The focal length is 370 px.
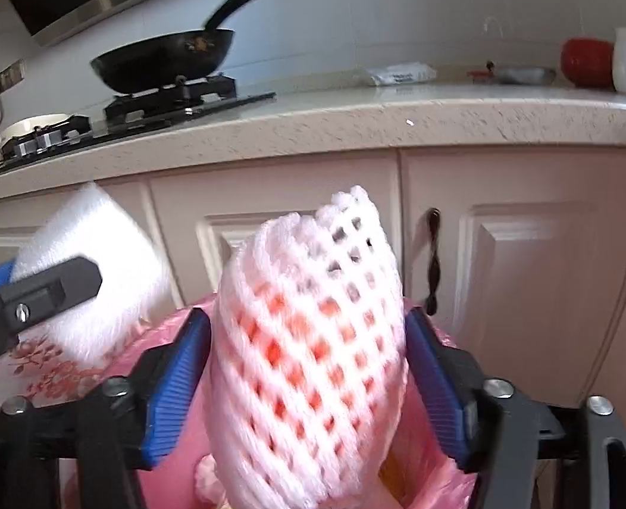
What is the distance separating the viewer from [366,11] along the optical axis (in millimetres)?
722

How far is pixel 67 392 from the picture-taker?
289 millimetres

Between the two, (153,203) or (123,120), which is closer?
(153,203)

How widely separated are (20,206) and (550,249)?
2.569ft

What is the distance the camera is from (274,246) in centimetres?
11.4

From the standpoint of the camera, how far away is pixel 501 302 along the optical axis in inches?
15.08

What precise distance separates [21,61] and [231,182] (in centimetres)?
138.0

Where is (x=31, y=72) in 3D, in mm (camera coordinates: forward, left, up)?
(964, 1084, 671)

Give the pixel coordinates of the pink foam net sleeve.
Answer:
(310, 368)

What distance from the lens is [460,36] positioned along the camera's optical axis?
2.297 ft

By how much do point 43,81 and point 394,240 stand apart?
137.7cm

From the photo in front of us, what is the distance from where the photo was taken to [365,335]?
103 millimetres

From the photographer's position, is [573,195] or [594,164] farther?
[573,195]

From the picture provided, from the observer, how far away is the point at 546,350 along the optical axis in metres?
0.402

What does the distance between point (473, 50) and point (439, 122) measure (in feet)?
2.046

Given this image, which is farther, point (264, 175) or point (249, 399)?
point (264, 175)

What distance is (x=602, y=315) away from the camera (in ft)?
1.181

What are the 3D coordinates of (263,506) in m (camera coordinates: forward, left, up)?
(0.090, 0.014, -0.076)
